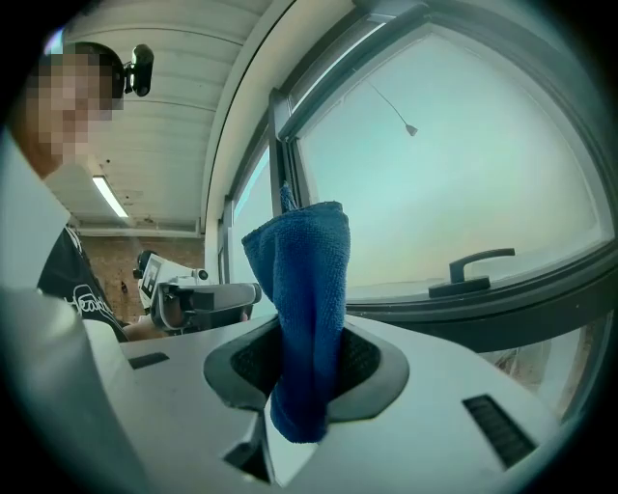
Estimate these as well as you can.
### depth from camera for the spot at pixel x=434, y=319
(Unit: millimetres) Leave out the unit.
223

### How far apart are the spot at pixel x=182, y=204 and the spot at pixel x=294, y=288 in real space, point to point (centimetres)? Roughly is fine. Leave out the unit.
367

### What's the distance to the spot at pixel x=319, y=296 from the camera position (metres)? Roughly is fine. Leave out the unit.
0.08

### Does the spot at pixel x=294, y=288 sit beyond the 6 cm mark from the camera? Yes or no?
yes

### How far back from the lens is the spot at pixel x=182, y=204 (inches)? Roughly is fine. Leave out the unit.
96

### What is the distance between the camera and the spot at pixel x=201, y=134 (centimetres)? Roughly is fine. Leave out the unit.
130

